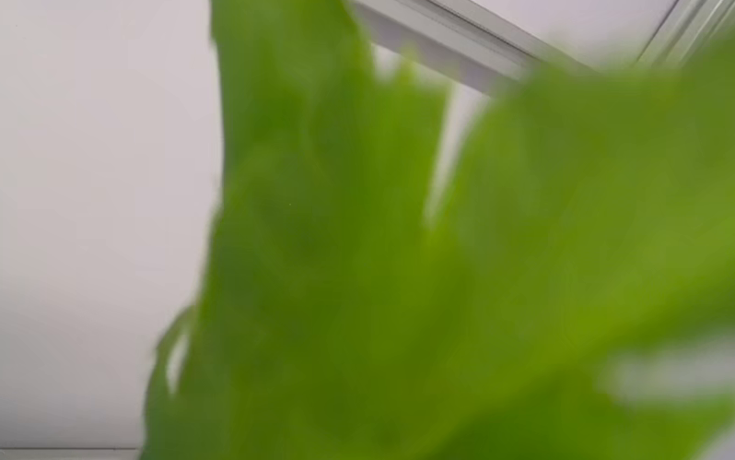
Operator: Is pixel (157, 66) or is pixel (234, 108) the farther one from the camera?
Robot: Pixel (157, 66)
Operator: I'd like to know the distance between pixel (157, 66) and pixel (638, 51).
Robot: About 0.425 metres
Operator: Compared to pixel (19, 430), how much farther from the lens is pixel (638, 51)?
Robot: About 0.189 metres
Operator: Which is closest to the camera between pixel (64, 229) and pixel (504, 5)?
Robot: Pixel (64, 229)
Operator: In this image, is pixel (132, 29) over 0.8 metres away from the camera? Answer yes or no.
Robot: No
